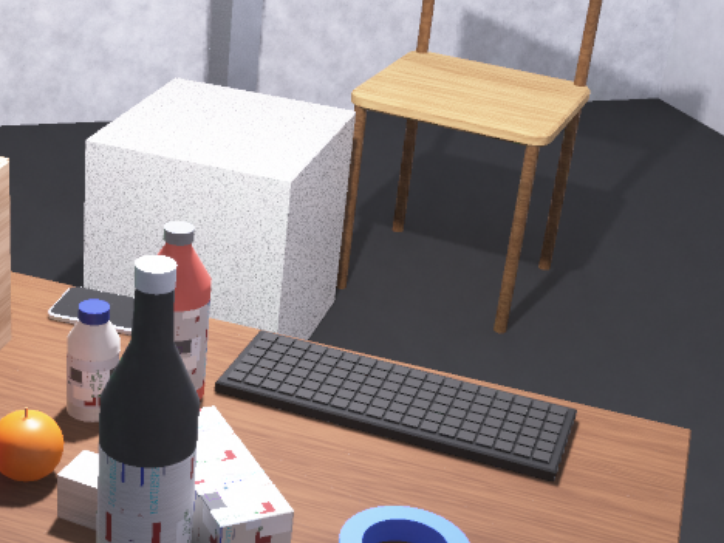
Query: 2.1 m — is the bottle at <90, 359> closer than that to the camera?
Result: Yes
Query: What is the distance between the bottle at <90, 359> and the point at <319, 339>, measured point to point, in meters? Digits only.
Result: 1.54
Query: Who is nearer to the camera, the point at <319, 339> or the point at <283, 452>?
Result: point at <283, 452>
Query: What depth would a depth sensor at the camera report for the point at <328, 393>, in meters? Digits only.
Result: 1.37
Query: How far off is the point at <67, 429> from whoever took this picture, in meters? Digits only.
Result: 1.28
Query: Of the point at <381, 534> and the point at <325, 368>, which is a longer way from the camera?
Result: point at <325, 368>
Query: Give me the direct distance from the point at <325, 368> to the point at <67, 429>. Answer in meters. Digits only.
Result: 0.29
